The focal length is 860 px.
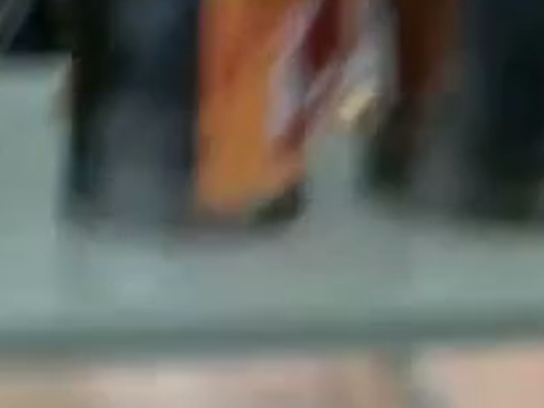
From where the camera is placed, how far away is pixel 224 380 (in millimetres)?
435

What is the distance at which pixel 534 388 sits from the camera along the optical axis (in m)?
0.456

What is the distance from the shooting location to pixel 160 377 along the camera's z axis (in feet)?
1.414

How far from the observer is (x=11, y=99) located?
0.341 metres

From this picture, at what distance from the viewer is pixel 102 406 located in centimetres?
40.3

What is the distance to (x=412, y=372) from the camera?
45.9 cm

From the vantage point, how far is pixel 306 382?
440 millimetres

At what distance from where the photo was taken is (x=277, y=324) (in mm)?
213

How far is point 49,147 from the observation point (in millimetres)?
296
